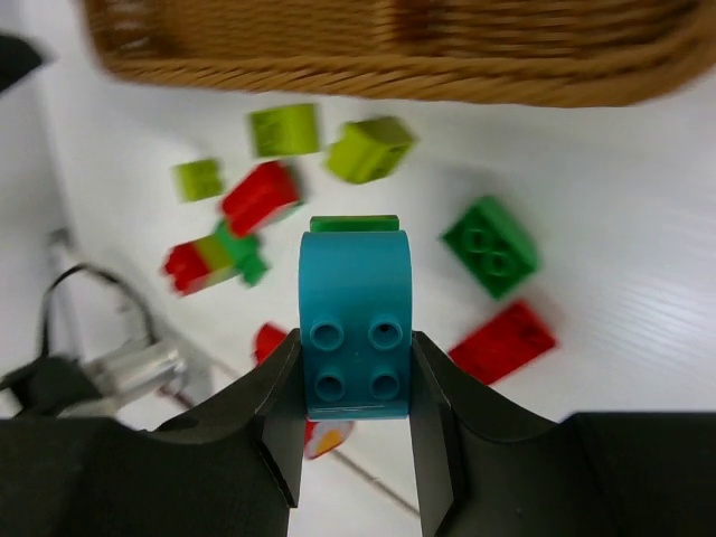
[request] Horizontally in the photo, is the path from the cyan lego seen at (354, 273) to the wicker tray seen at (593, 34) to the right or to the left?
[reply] Right.
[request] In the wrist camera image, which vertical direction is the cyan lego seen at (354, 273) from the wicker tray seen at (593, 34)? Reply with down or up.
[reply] Down.
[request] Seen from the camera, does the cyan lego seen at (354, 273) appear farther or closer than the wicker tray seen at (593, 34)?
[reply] Closer.
